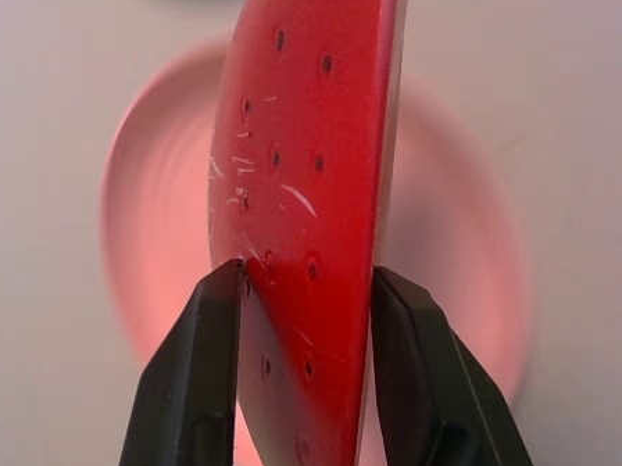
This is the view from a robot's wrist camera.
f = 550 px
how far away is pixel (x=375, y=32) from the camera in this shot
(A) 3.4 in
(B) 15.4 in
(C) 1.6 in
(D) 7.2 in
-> (A)
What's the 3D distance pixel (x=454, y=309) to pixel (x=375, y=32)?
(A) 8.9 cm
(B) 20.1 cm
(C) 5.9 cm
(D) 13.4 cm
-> (D)
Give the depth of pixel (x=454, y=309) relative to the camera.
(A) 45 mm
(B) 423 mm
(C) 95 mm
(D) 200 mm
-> (D)
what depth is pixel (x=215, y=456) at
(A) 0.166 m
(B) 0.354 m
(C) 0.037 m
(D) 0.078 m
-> (D)
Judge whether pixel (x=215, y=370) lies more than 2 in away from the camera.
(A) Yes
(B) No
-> (A)
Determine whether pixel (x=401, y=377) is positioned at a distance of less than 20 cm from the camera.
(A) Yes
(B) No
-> (A)
